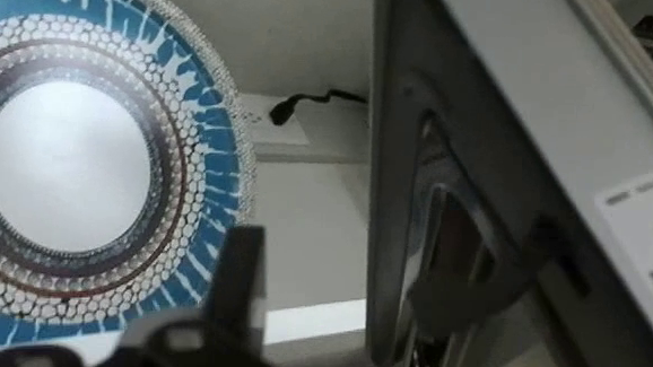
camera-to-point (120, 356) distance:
0.120 metres
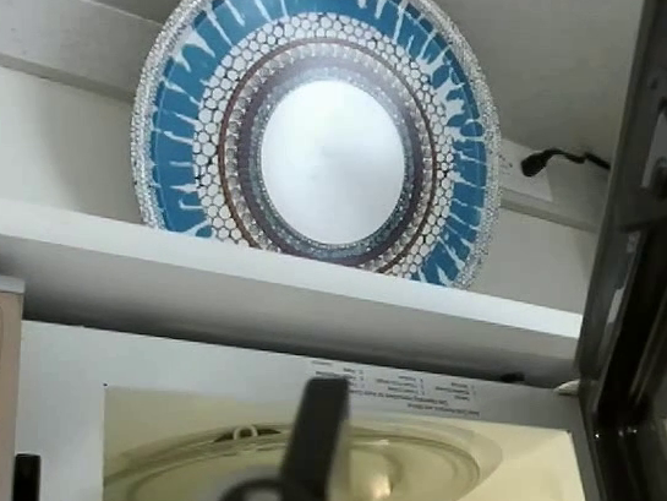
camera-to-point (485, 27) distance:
1.048 metres
